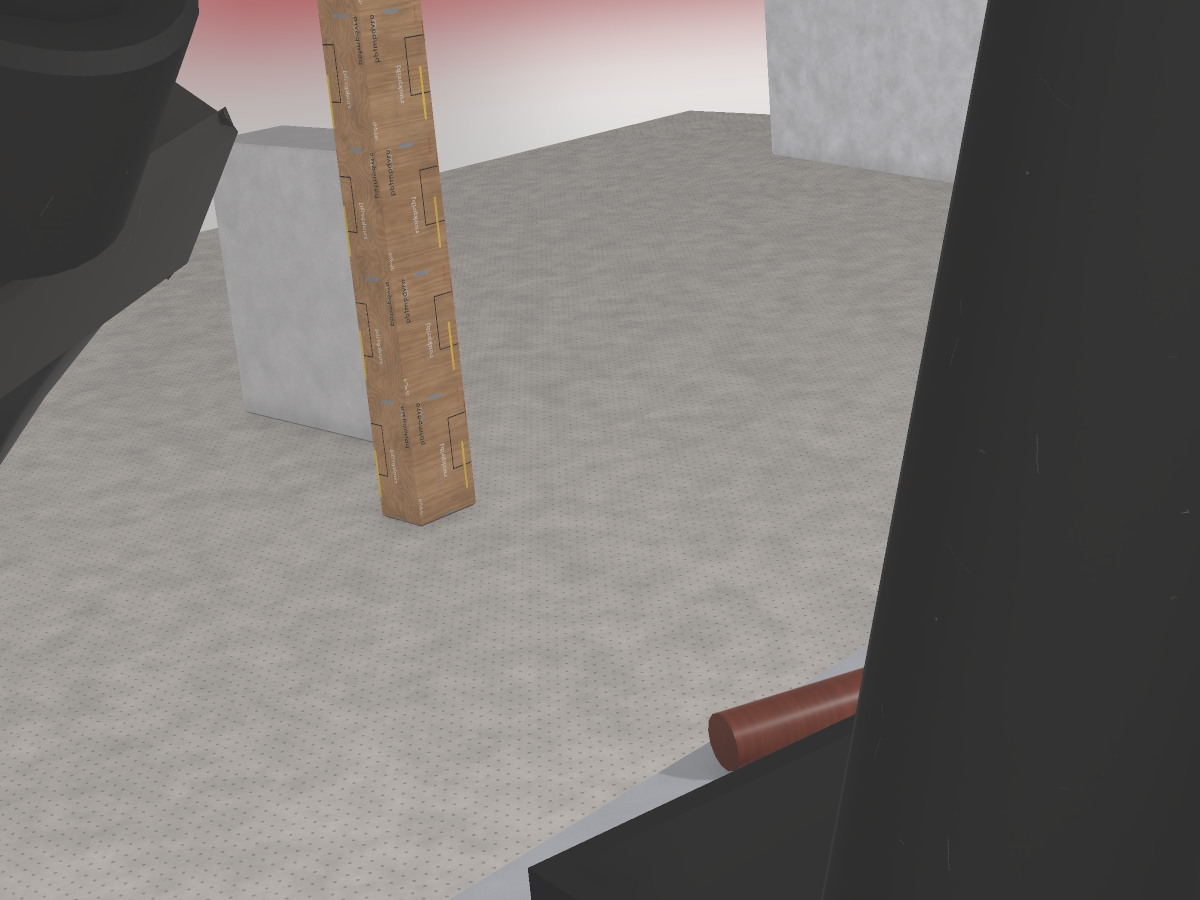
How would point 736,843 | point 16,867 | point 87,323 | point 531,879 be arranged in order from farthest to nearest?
point 16,867 → point 736,843 → point 531,879 → point 87,323

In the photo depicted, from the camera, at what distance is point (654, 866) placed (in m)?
0.502

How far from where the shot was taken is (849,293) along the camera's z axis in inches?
156.70

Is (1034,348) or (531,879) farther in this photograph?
(531,879)

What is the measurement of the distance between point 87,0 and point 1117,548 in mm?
221

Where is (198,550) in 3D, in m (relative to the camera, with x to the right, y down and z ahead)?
(-0.606, 0.152, 2.818)

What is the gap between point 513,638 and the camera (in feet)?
7.912

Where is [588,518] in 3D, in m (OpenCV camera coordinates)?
(-0.017, 0.103, 2.810)

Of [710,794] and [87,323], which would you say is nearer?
[87,323]

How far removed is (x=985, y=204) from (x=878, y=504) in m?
2.605

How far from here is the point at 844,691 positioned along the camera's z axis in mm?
783

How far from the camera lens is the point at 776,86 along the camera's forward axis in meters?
5.595

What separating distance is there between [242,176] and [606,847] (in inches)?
115.38

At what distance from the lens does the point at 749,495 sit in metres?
2.846

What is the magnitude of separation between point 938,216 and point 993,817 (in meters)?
4.551

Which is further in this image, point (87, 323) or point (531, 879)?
point (531, 879)

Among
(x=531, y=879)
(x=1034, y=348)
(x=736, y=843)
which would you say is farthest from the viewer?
(x=736, y=843)

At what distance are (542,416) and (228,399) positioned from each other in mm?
673

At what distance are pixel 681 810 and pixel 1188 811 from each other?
12.30 inches

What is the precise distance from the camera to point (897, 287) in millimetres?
3995

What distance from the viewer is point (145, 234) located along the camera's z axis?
42.0 centimetres

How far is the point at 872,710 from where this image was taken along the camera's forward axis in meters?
0.220

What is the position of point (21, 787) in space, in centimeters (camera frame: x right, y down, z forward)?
(-66.0, 38.5, 213.0)
